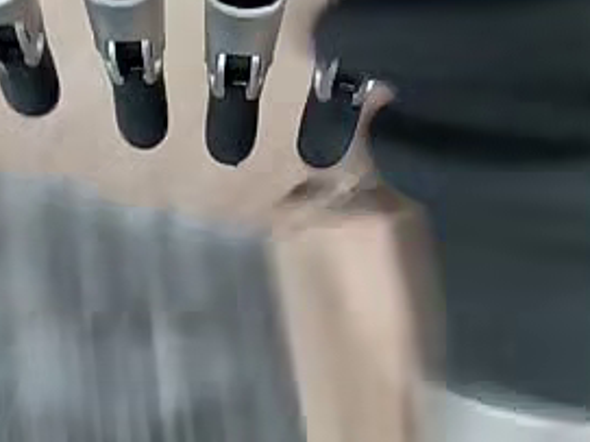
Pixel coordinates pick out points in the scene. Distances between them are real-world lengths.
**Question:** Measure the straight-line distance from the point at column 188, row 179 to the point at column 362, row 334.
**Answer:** 220 millimeters

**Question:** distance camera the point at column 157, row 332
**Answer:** 629 millimeters

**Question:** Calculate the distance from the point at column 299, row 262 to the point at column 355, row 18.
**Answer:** 603 millimeters

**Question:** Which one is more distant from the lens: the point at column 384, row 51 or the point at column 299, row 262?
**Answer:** the point at column 299, row 262

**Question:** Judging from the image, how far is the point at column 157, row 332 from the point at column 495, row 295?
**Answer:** 582 millimeters

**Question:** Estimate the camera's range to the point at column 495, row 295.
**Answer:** 75 millimeters

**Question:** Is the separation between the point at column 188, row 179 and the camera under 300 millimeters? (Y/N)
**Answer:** N

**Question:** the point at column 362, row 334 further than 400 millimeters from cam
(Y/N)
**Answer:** Y

